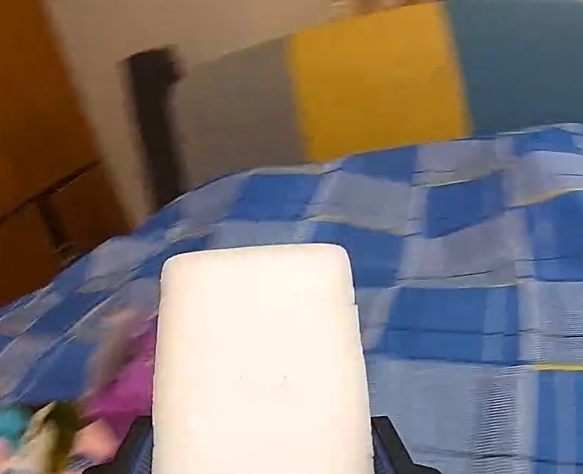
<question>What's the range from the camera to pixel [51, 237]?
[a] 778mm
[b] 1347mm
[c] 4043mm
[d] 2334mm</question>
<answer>[b]</answer>
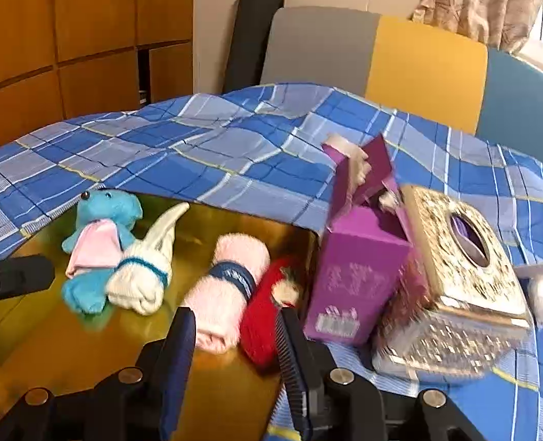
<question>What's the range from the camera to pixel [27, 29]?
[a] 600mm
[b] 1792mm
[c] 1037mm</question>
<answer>[a]</answer>
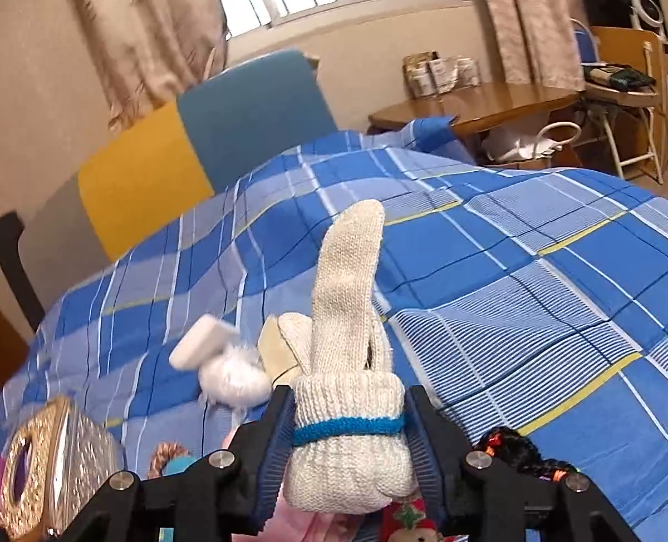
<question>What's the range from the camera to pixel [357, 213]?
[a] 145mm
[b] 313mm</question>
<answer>[a]</answer>
